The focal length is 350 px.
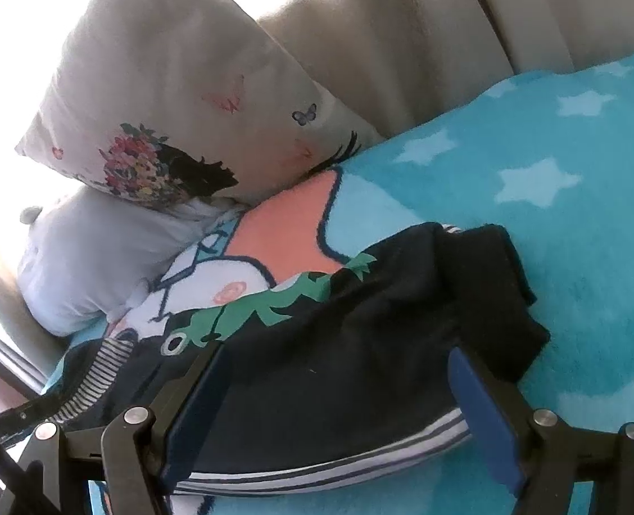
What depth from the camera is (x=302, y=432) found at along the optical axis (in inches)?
5.61

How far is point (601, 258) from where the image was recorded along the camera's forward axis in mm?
133

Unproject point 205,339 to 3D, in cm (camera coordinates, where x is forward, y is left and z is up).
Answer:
(25.0, 8.5, -6.2)

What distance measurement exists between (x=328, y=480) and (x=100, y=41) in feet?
1.206

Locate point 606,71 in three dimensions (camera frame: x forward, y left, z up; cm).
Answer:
(22.2, -29.5, 19.2)

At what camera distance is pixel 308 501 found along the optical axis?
0.139 metres

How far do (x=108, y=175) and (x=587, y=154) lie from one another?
1.562ft

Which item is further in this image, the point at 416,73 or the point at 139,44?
the point at 416,73

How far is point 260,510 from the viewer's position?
0.480 ft

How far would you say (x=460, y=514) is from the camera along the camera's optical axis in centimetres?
10.1

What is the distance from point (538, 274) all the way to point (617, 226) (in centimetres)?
5.8

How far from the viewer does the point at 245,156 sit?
34.8 centimetres

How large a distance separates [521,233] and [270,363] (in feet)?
0.539

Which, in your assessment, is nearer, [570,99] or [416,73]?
[570,99]

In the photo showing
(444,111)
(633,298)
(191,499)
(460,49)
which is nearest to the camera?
(633,298)

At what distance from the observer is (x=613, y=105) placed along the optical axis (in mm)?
189

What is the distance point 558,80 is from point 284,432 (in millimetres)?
388

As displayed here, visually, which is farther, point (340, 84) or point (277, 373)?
point (340, 84)

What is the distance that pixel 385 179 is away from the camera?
0.976ft

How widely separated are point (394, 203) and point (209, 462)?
224mm

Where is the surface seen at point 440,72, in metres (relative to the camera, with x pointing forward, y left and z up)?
(0.323, -0.132, 0.202)

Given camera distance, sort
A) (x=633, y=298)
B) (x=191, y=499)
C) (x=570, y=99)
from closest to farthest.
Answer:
(x=633, y=298) < (x=191, y=499) < (x=570, y=99)

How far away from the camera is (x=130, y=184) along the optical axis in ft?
1.206
